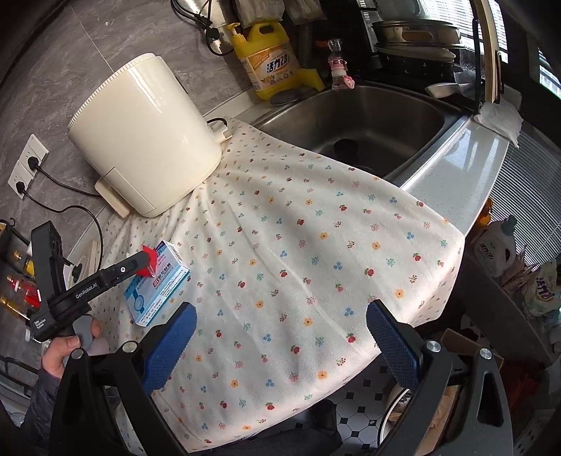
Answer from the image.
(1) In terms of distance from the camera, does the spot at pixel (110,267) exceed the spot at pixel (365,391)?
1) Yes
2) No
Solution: 2) No
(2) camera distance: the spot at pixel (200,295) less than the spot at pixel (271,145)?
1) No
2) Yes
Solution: 2) Yes
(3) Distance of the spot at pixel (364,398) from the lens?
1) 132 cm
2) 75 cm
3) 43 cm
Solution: 2) 75 cm
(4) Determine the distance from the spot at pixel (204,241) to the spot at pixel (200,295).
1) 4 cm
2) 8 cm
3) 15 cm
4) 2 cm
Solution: 2) 8 cm
